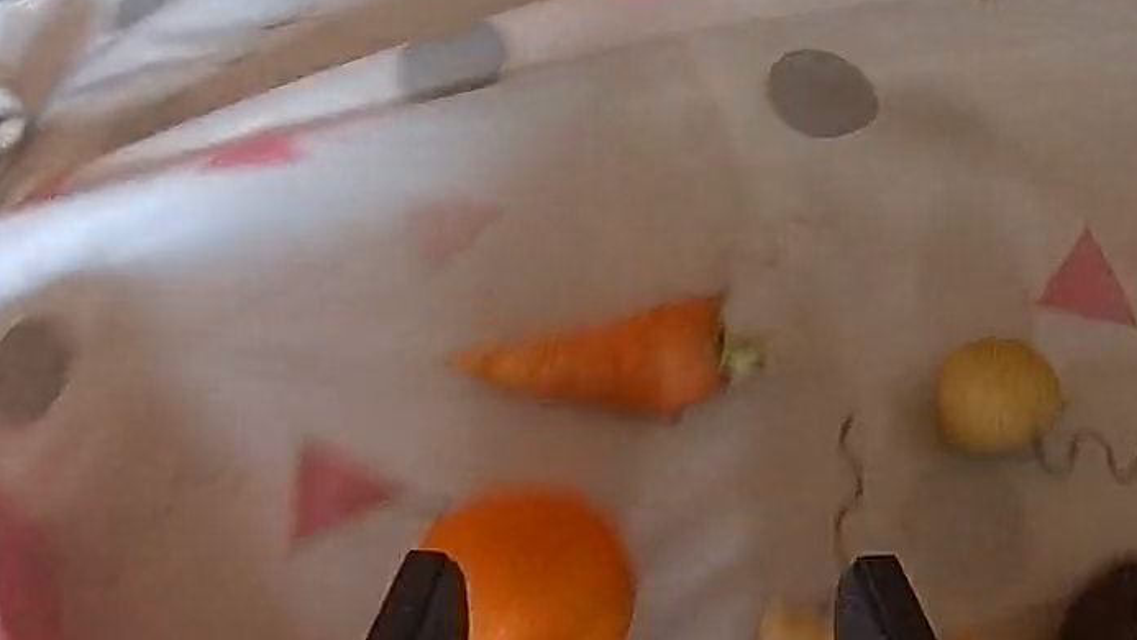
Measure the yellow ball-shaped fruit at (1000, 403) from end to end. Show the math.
Physical size ≈ 2.4 cm
Opposite edges: (1000, 338), (1000, 453)
Apparent size = 453 - 338 = 115 px
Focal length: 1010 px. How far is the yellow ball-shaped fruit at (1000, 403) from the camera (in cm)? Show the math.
Depth = focal length · physical size / apparent size = 1010 · 2.4 / 115 = 21.1 cm
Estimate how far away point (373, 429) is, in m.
0.21
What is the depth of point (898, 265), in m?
0.24
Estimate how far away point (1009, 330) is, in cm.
22.7
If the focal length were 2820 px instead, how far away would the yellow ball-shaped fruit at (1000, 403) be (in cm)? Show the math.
Depth = focal length · physical size / apparent size = 2820 · 2.4 / 115 = 58.9 cm
